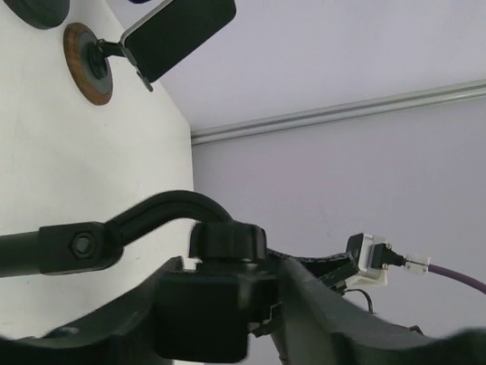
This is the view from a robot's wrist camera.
Looking at the knob seen at (228, 240), how wide is it in mm? No need to be exact.
13 mm
Measure the black clamp block seen at (201, 317) to the knob seen at (228, 240), straight line. (Unit: mm) No need to be exact.
27 mm
The knob seen at (228, 240): how long in mm? No need to be exact.
26 mm
How far away from the viewer does the black clamp block seen at (201, 317) sit in mm? No need to be exact.
95 mm
